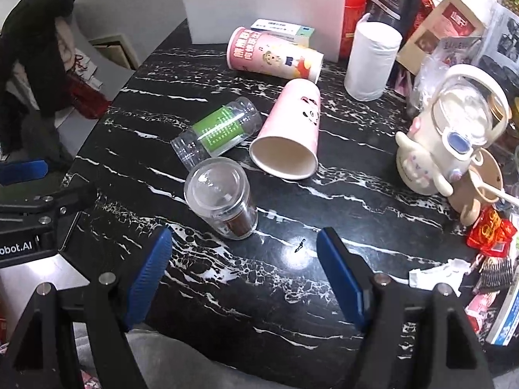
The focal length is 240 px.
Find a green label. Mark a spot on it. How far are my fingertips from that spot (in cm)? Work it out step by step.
Where the fingertips would meet: at (245, 230), depth ~ 12.9 cm
Green label: at (220, 127), depth ~ 32.5 cm
Forward = object depth - fingertip depth = 32.5 - 12.9 = 19.6 cm
Right of the fingertips ~ -3.3 cm
Down from the fingertips ~ -8.8 cm
Straight-line distance = sqrt(forward**2 + right**2 + down**2) = sqrt(19.6**2 + (-3.3)**2 + (-8.8)**2) = 21.7 cm
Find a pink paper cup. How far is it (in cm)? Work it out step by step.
Position in the image: (293, 118)
Opposite edges: (268, 115), (317, 143)
Span in the image = sqrt((317 - 268)**2 + (143 - 115)**2) = 56 px
True span ~ 7.2 cm
Depth = focal length * true span / span in the image = 240 * 7.2 / 56 = 30.9 cm
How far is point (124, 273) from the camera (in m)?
0.08
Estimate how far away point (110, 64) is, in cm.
92.0
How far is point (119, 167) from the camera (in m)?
0.39
